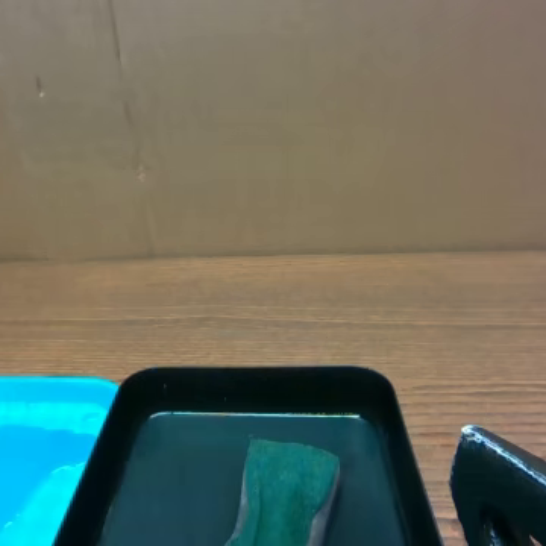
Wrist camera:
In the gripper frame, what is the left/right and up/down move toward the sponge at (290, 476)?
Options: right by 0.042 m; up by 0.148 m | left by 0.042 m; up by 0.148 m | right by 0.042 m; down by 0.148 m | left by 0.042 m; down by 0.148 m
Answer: right by 0.042 m; down by 0.148 m
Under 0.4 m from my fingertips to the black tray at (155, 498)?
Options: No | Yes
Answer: Yes
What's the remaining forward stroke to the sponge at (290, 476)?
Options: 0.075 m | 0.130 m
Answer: 0.130 m
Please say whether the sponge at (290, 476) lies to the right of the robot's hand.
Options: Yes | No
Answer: Yes
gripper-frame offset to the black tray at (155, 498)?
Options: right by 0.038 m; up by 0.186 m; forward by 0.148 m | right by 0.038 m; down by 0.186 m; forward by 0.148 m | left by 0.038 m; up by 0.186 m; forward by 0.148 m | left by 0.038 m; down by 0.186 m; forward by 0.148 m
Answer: left by 0.038 m; down by 0.186 m; forward by 0.148 m
